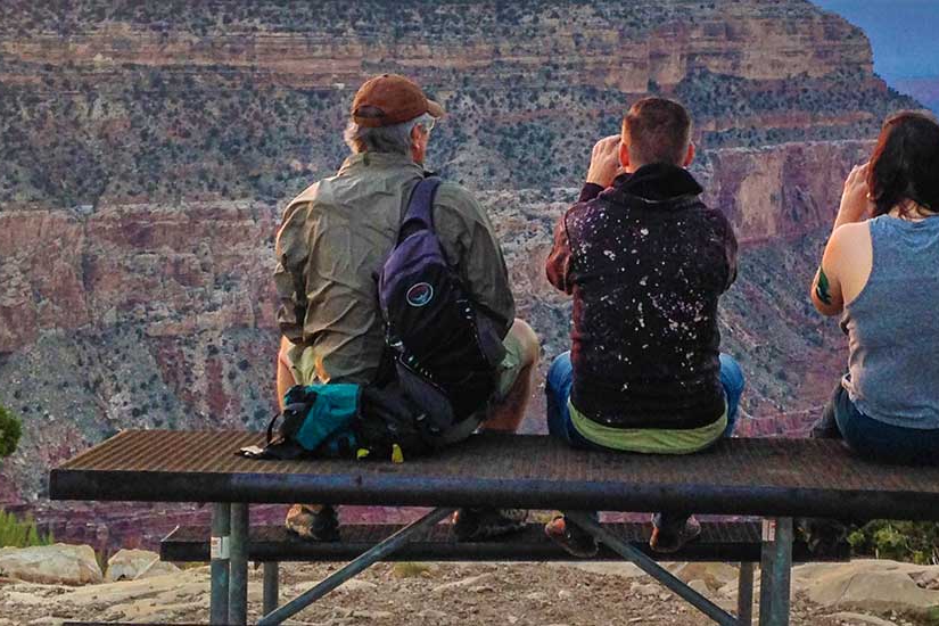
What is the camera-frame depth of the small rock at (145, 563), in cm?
935.2
